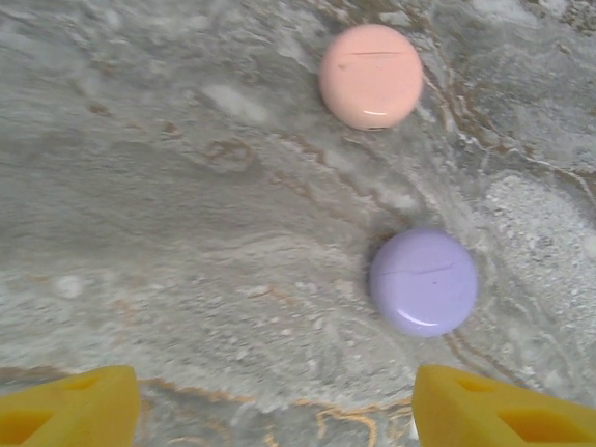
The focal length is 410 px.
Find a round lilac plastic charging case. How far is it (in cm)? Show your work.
Pixel: (424, 278)
Opposite edges: (423, 228), (423, 336)
Size in the image = 336 - 228 = 108 px
Actual size ≈ 4.9 cm
Depth = focal length × actual size / size in the image = 410 × 4.9 / 108 = 18.6 cm
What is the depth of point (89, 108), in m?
0.19
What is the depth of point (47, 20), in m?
0.19
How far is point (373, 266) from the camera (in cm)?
19.0
